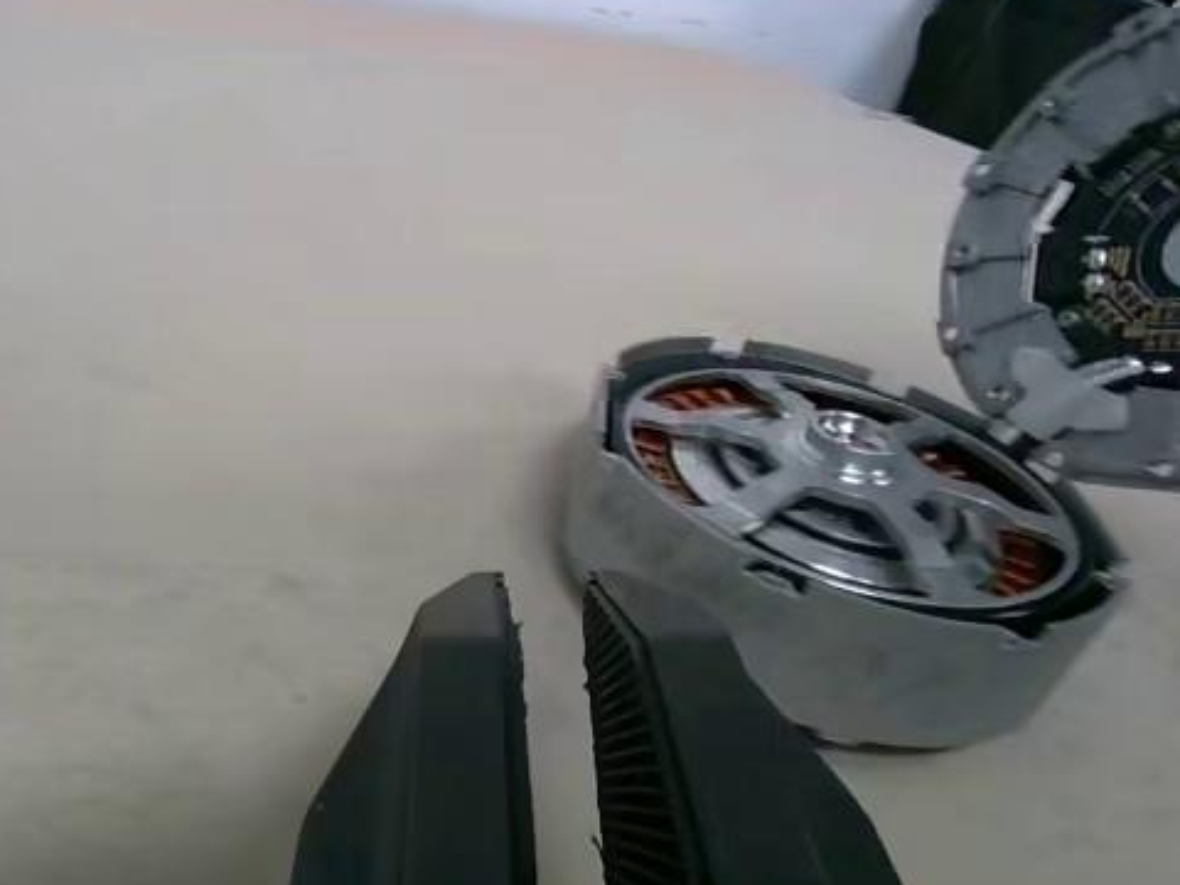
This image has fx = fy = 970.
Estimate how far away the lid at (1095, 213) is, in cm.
16.3
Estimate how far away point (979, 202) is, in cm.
17.5
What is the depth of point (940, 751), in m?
0.148
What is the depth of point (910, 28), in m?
0.839
